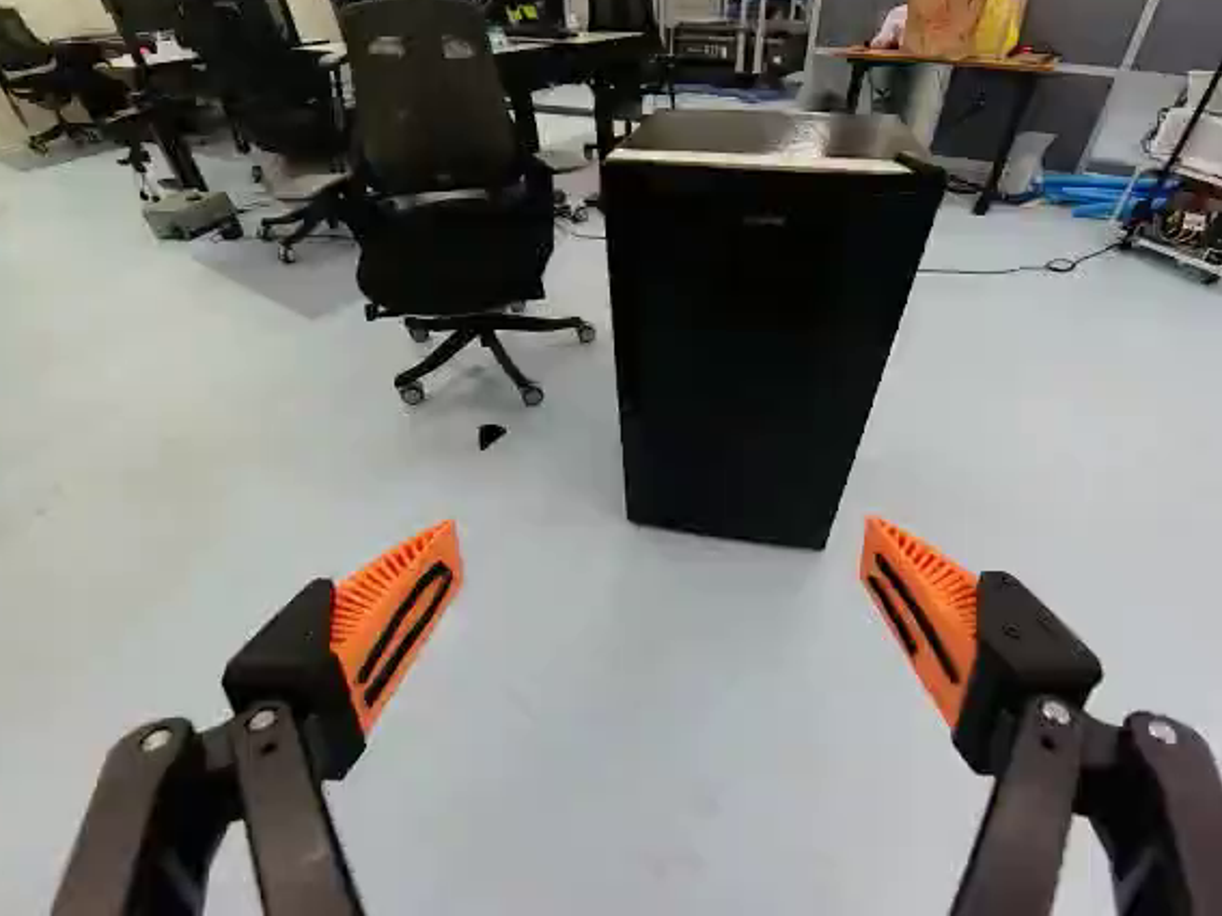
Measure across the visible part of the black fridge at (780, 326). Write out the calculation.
True size ≈ 44.7 cm
Opposite edges: (611, 309), (892, 338)
Size in the image = √((892 − 611)² + (338 − 309)²) = 282 px
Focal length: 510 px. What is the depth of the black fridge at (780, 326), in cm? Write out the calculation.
Depth = focal length × true size / size in the image = 510 × 44.7 / 282 = 80.8 cm
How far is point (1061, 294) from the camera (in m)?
2.07
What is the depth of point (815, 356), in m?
0.83
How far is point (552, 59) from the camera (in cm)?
211.3
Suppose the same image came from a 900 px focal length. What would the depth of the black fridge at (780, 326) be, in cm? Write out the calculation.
Depth = focal length × true size / size in the image = 900 × 44.7 / 282 = 142.7 cm
